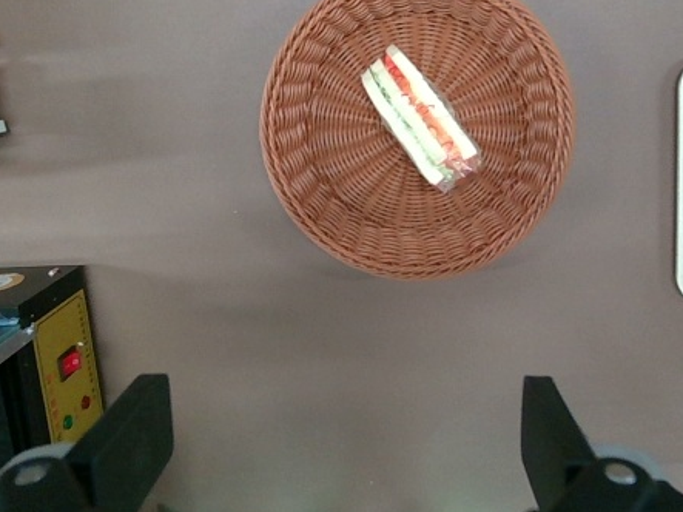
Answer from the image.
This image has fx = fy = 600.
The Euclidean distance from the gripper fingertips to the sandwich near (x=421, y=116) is 37.5 cm.
